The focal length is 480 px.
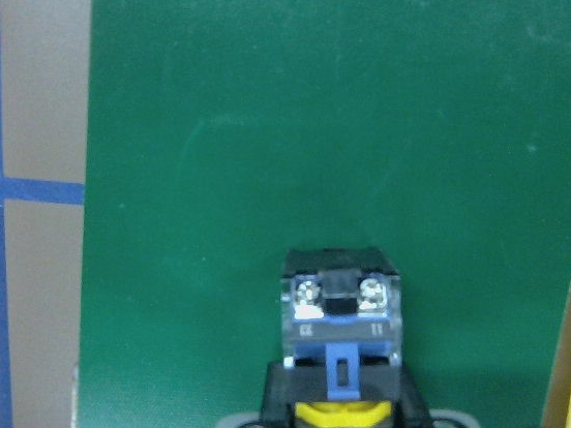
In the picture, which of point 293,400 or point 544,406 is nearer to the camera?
point 293,400

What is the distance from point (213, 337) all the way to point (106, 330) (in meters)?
0.034

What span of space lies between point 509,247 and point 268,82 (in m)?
0.086

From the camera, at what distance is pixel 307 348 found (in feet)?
0.397

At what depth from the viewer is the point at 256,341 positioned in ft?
0.494

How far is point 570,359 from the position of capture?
0.211m

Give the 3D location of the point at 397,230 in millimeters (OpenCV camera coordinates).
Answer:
(33, 5, 142)

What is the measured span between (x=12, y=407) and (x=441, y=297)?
218 millimetres

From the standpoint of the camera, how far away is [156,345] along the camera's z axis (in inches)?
6.01

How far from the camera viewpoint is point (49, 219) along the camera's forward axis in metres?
0.225

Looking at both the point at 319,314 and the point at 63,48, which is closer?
the point at 319,314

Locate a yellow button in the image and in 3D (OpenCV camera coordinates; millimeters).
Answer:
(342, 416), at (14, 50, 118)

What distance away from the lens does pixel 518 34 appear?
5.18 inches

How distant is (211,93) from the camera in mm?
140

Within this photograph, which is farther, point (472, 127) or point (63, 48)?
point (63, 48)

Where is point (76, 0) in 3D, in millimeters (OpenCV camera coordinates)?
(-90, -91, 209)

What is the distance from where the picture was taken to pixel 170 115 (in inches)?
5.57

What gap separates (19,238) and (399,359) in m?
0.186
